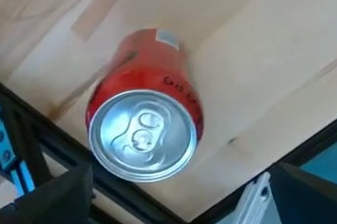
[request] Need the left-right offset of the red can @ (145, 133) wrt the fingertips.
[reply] Close to 0.6 in to the left.
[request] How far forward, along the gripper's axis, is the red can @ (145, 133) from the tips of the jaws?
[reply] Still 1.7 in.
